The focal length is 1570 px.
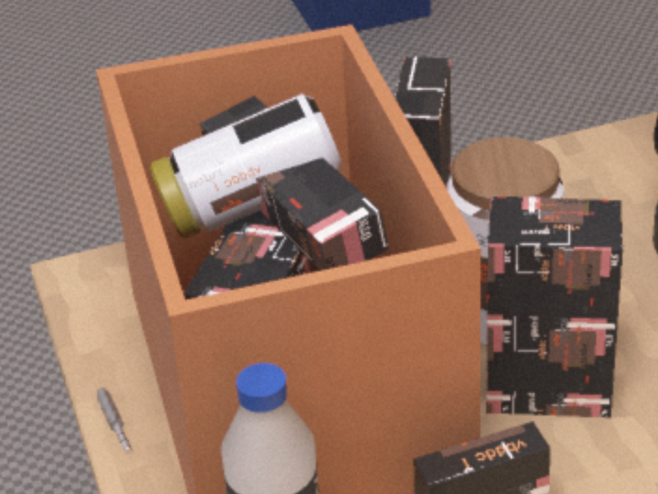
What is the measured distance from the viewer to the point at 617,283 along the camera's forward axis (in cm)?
109.6

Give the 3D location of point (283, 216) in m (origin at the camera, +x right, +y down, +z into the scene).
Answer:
(-0.032, -0.022, 1.116)

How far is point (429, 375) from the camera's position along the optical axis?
1.049 meters

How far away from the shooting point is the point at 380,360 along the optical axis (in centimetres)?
102.9

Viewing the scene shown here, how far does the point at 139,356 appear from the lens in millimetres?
1265

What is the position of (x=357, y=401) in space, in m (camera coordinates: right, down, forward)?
(0.020, 0.102, 1.046)

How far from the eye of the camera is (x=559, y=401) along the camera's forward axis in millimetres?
1172

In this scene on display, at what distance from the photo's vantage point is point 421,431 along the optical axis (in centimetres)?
107.9

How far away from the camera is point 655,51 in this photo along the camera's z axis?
9.463 feet

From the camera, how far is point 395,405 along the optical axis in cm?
105.7

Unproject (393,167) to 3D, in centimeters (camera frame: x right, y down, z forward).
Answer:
(4.7, -5.8, 113.6)

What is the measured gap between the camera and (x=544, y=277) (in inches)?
43.35
